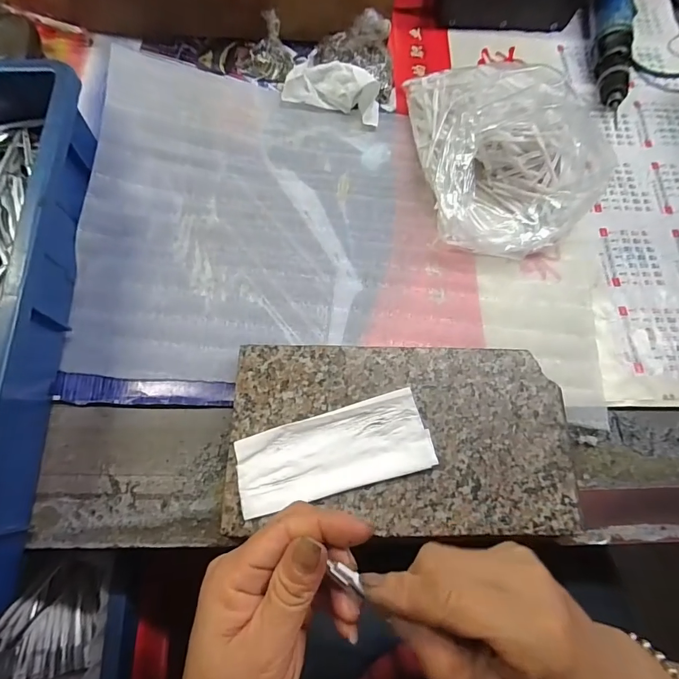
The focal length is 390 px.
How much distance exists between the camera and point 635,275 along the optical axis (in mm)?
369

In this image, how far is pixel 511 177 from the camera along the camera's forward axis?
1.249 feet

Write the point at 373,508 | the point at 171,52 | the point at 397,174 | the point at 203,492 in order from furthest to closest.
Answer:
the point at 171,52 > the point at 397,174 > the point at 203,492 > the point at 373,508

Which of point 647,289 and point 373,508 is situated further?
point 647,289

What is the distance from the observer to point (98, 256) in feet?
1.160

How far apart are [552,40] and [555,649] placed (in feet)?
1.939

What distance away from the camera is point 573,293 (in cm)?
35.7

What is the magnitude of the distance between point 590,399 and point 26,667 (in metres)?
0.559

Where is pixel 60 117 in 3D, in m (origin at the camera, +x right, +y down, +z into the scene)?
(-0.222, -0.176, 0.311)

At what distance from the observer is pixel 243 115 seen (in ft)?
1.306

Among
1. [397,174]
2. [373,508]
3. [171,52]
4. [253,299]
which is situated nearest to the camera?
[373,508]

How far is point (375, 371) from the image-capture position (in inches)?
11.72

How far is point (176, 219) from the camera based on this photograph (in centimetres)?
37.1

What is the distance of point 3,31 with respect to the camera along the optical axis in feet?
1.346

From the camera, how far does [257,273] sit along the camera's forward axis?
0.354m

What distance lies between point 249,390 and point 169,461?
0.287 feet

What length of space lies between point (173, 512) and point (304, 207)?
0.285m

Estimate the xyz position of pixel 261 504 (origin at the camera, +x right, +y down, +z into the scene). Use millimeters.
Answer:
(-52, 110, 261)

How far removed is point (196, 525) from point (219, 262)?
0.716ft

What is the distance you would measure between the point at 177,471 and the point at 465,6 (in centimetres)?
58.7

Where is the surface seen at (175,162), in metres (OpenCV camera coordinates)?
(-0.160, -0.172, 0.382)

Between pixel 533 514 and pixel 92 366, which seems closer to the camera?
pixel 533 514

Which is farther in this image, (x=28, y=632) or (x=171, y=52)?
(x=171, y=52)
